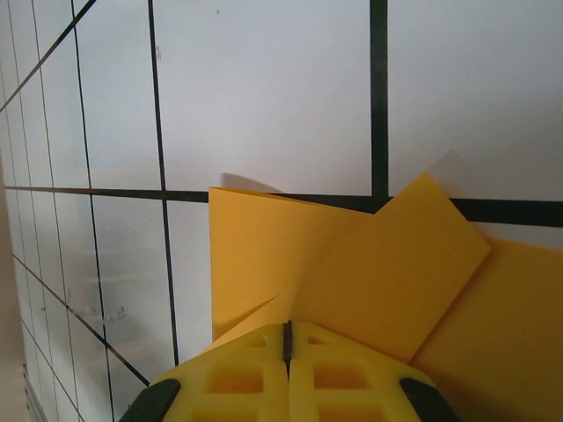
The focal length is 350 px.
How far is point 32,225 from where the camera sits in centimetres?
37.6

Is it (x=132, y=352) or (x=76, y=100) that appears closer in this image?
(x=132, y=352)

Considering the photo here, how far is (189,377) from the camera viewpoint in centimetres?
6.5

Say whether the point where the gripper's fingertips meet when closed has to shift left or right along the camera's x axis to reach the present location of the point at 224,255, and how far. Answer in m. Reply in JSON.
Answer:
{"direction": "left", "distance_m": 0.020}

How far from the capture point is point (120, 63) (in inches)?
6.38

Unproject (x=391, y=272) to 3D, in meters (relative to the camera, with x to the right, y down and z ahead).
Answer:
(0.022, 0.012, 0.071)

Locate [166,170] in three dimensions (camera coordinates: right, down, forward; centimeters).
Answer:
(-4.6, -1.8, 14.0)

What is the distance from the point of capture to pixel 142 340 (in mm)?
180

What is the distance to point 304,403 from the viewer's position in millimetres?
56

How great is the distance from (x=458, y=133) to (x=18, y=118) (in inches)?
17.52

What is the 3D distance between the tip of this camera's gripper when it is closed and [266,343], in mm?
15

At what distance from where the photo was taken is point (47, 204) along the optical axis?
310 mm

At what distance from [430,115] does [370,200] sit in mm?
21

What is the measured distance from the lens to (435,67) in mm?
63

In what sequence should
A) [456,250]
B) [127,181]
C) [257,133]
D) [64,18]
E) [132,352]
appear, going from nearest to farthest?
[456,250] < [257,133] < [127,181] < [132,352] < [64,18]

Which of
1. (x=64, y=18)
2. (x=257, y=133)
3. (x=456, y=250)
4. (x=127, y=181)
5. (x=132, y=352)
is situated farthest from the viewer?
(x=64, y=18)

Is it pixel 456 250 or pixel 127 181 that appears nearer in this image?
pixel 456 250

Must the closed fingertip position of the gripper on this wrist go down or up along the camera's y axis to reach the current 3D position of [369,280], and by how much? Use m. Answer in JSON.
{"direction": "up", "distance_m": 0.020}

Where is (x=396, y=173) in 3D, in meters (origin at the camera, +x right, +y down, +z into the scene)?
(0.023, -0.008, 0.071)

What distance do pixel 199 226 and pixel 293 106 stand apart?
0.197 ft

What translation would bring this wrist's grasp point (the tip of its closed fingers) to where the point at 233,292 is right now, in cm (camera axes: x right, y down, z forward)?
(-1.7, -1.0, 1.6)

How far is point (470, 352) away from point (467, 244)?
0.020m

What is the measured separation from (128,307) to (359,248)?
0.157 meters

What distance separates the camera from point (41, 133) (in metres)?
0.296

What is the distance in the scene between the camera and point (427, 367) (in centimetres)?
6.9

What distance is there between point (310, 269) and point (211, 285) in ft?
0.153

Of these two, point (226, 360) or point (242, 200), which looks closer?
point (226, 360)
